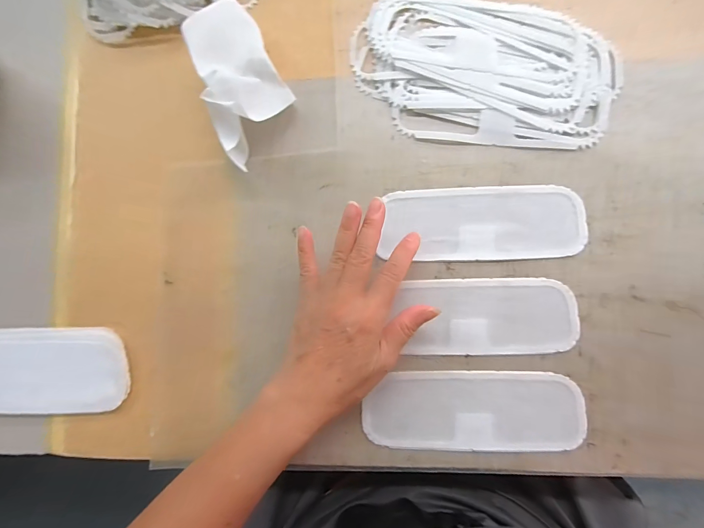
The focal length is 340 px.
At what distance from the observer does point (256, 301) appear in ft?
1.07

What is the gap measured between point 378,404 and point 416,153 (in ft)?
0.77

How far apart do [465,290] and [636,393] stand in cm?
17.0

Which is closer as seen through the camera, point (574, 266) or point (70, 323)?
point (574, 266)

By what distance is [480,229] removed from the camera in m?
0.30

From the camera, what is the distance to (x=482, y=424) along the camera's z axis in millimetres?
290

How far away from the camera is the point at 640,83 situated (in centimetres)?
29.6

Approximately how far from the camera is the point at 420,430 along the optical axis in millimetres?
298

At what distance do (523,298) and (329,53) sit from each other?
0.30 meters

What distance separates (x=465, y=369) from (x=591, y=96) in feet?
0.90

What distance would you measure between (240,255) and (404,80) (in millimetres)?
230

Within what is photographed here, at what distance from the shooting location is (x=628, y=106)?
11.69 inches

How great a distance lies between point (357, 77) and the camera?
327 millimetres

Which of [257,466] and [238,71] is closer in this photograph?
[257,466]

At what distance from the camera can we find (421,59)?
0.31 meters

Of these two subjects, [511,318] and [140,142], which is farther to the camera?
[140,142]

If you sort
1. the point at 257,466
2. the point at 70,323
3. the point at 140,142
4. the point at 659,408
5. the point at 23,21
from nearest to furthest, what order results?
1. the point at 257,466
2. the point at 659,408
3. the point at 70,323
4. the point at 140,142
5. the point at 23,21

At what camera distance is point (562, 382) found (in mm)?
284

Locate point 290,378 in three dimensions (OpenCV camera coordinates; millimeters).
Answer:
(-45, 86, 254)

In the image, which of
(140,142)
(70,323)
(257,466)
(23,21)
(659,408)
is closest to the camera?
(257,466)

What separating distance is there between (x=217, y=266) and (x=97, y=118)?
0.718 feet

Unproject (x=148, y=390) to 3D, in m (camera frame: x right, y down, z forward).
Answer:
(-0.192, 0.120, 0.328)

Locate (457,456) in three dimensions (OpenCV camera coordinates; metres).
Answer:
(0.095, 0.172, 0.293)
